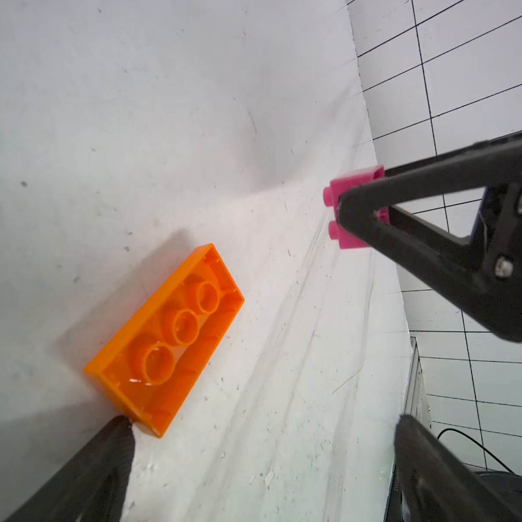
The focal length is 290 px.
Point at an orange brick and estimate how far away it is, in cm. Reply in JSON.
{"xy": [164, 340], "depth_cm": 10.5}
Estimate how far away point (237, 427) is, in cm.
14.4
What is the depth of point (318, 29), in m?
0.331
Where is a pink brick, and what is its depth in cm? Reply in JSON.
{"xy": [354, 181], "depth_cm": 13.8}
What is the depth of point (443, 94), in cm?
47.2
